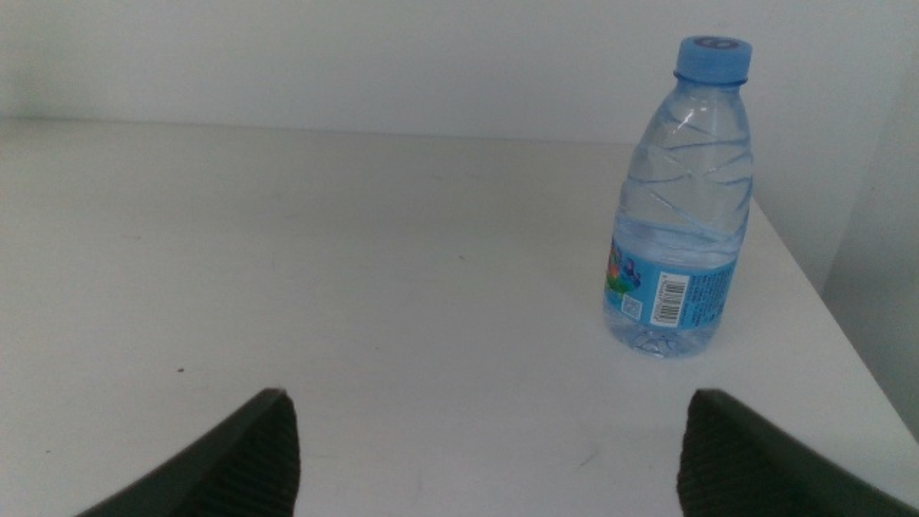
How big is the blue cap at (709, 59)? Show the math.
Real size ≈ 3.0 cm
Endpoints: (680, 53), (749, 67)
Size in the image = √((749 − 680)² + (67 − 53)²) = 70 px
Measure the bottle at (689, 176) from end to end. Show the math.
Real size ≈ 16.6 cm
Endpoints: (654, 355), (717, 37)
Size in the image = √((717 − 654)² + (355 − 37)²) = 324 px
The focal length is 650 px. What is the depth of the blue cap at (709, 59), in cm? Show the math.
Distance = focal length × real size ÷ size in the image = 650 × 3.0 ÷ 70 = 27.9 cm
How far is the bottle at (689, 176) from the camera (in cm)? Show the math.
Distance = focal length × real size ÷ size in the image = 650 × 16.6 ÷ 324 = 33.3 cm
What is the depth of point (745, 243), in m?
0.478
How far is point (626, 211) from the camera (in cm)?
33.8
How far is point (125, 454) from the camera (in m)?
0.300
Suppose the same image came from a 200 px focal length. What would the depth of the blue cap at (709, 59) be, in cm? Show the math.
Distance = focal length × real size ÷ size in the image = 200 × 3.0 ÷ 70 = 8.6 cm
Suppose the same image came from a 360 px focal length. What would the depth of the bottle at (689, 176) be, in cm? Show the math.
Distance = focal length × real size ÷ size in the image = 360 × 16.6 ÷ 324 = 18.4 cm
